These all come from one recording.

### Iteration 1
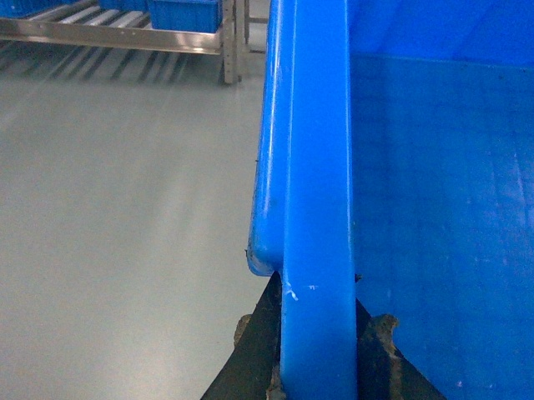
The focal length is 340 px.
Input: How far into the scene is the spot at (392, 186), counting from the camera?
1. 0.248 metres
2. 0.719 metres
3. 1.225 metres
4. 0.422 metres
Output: 1. 0.248 metres

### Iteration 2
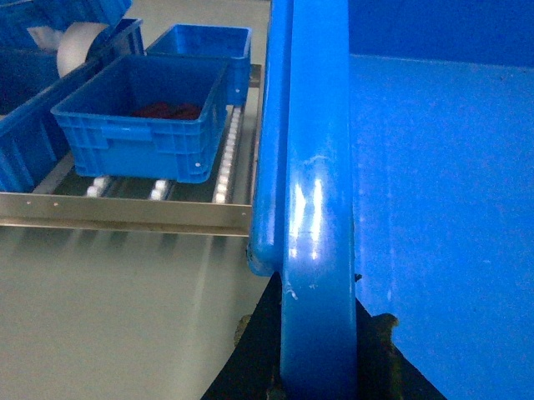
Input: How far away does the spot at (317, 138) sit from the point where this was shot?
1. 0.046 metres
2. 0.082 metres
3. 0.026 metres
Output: 2. 0.082 metres
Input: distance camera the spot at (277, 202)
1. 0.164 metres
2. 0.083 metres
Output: 2. 0.083 metres
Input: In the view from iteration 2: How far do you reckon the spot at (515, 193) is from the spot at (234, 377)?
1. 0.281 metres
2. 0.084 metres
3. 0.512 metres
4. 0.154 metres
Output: 1. 0.281 metres
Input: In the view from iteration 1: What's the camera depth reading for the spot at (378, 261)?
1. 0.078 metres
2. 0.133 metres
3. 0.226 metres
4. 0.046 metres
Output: 3. 0.226 metres
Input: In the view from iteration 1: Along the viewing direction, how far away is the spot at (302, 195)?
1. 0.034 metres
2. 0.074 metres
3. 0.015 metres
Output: 2. 0.074 metres
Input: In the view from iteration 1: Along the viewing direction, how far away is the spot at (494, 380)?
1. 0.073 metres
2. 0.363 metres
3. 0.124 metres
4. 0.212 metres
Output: 4. 0.212 metres
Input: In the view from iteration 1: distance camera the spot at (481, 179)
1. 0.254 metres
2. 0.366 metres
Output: 1. 0.254 metres
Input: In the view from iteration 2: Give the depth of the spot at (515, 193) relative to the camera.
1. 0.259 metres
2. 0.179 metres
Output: 1. 0.259 metres
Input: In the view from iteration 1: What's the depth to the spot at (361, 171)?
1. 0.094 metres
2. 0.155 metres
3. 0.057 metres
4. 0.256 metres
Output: 4. 0.256 metres
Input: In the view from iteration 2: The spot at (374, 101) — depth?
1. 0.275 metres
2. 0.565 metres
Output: 1. 0.275 metres
